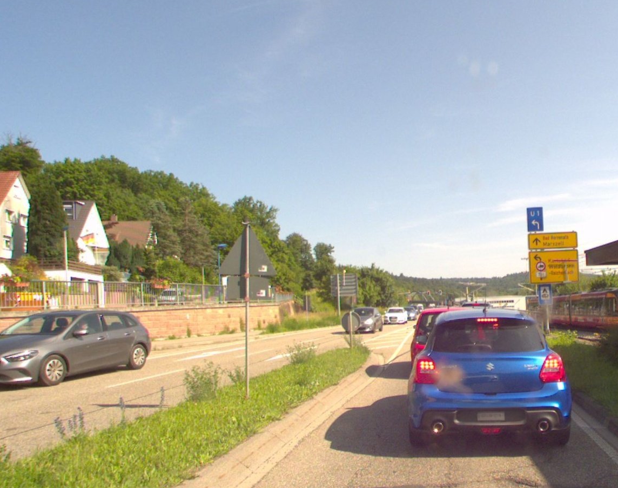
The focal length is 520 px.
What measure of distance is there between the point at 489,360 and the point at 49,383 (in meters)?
10.7

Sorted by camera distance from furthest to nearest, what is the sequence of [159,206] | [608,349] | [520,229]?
[159,206]
[520,229]
[608,349]

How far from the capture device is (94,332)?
43.3 feet

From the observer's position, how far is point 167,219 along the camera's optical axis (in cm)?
8233

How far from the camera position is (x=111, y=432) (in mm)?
6150

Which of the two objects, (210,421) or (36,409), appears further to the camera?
(36,409)

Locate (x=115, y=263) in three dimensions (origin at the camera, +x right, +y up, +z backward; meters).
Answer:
(-20.28, -2.48, -65.55)

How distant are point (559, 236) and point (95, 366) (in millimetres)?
14755

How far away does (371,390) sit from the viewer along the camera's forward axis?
9350mm

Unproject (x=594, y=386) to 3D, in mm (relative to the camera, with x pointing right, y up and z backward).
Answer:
(4364, -2135, -7108)

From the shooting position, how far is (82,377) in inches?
530

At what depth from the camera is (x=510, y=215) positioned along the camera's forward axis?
1829 cm

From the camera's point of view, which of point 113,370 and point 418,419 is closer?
point 418,419

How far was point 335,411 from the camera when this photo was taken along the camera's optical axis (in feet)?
25.4

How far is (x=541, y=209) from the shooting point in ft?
59.3

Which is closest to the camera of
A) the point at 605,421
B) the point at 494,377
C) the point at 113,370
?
the point at 494,377

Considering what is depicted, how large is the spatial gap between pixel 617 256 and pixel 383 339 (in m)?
13.0

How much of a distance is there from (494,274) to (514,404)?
14.4 m

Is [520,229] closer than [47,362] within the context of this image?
No

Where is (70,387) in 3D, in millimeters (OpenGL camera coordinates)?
(-4570, -2921, -11799)

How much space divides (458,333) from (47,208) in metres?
60.0

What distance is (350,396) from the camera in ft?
29.1

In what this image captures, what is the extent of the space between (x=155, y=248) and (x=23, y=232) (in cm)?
1808
